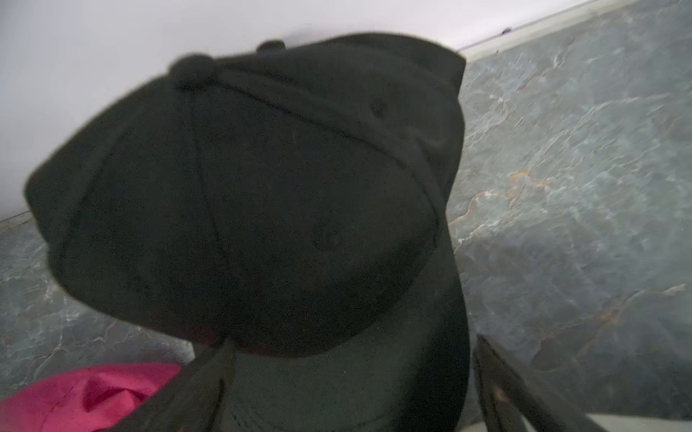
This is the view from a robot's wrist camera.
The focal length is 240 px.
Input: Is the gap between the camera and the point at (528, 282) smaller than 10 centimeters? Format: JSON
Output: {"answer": false}
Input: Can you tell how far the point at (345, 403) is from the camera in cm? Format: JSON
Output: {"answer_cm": 14.2}
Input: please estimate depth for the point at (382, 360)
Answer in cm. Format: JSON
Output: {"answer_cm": 14.3}
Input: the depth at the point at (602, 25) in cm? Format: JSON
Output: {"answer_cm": 20.2}
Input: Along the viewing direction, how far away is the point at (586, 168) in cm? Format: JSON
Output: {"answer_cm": 17.8}
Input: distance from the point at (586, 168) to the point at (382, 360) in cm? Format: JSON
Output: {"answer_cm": 19.5}
